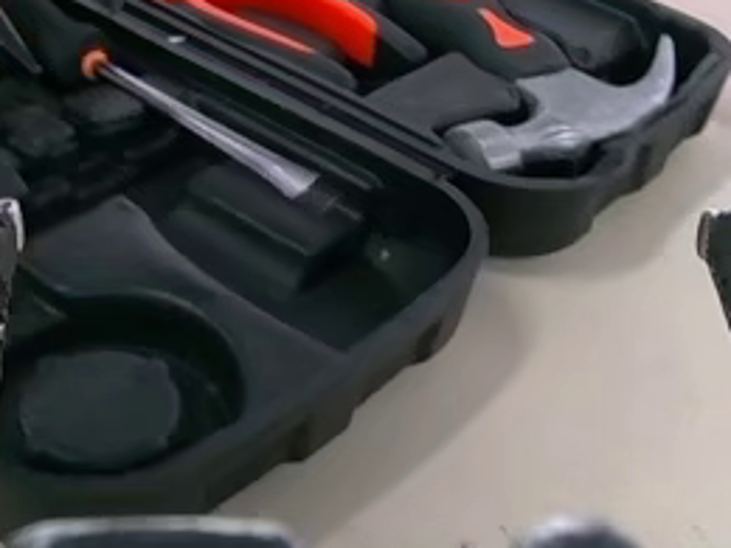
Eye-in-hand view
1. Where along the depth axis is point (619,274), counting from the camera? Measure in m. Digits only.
0.303
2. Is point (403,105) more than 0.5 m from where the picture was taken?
No
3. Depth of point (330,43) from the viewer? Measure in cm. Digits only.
36.1
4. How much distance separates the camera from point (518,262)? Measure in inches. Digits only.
11.8
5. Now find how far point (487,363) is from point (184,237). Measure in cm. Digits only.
7.9
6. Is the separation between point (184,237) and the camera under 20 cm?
No
